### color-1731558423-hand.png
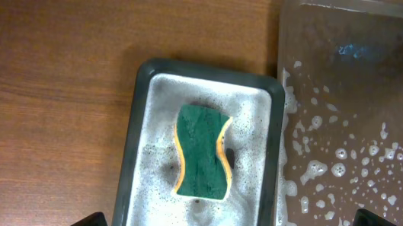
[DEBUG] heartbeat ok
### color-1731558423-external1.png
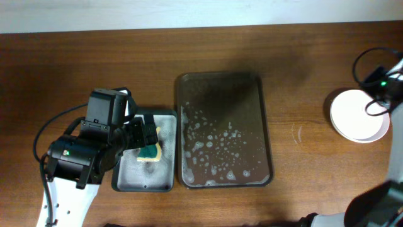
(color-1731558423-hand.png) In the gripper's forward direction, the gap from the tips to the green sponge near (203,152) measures 0.20 m.
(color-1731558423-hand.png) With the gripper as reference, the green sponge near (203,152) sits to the left.
